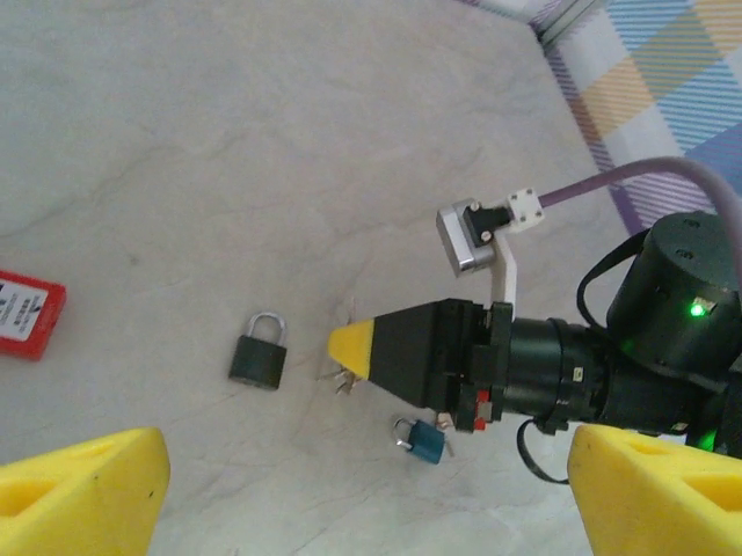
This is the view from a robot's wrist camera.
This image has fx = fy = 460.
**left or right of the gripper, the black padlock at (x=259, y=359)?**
left

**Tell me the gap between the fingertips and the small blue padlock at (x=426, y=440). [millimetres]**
252

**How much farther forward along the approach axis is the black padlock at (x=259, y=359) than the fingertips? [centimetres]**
16.7

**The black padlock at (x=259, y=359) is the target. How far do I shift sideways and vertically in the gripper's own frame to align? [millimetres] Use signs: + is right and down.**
-66, 98

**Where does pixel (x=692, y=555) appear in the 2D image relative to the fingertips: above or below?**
below

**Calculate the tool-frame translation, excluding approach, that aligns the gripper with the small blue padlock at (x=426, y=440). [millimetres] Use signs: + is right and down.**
44, 176

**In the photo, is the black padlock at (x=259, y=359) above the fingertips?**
yes

